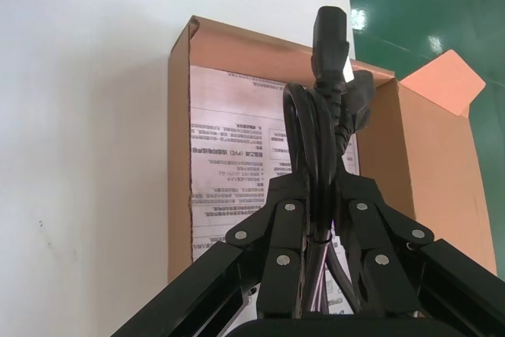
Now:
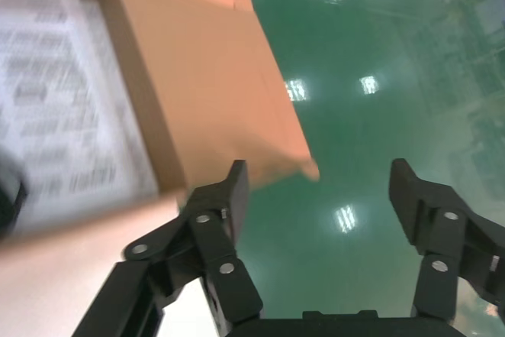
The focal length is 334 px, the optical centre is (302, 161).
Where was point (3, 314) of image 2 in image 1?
out of view
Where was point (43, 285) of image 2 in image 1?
out of view
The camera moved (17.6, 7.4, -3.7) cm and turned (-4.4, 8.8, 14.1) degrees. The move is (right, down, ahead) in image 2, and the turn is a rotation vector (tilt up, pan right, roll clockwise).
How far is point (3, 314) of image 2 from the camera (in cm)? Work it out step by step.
In image 1: out of view, so can't triangulate
Depth ~ 23.7 cm
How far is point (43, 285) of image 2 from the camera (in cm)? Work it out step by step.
In image 1: out of view, so can't triangulate
Depth ~ 25.5 cm
